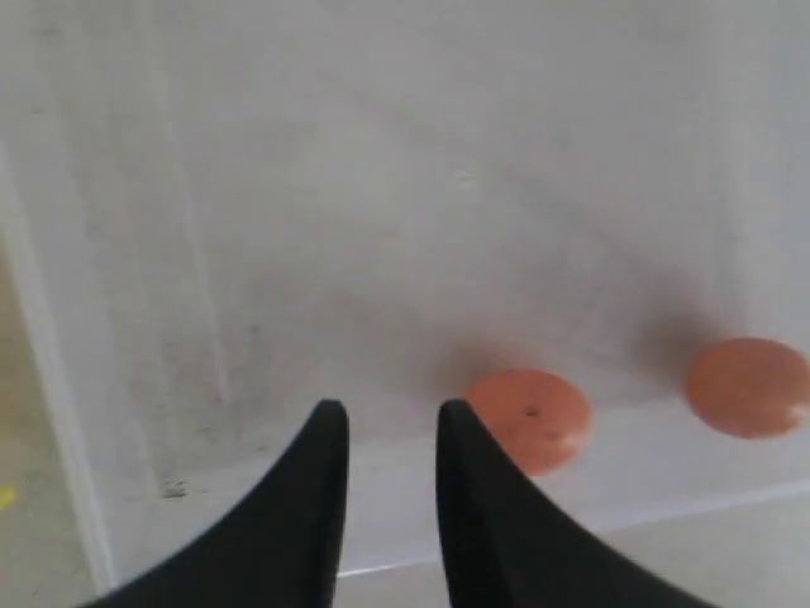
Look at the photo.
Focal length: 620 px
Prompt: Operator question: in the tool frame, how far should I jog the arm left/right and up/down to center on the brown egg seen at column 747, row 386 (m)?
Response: 0.146 meters right, 0.063 meters down

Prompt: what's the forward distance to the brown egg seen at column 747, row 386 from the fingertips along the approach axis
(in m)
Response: Around 0.128 meters

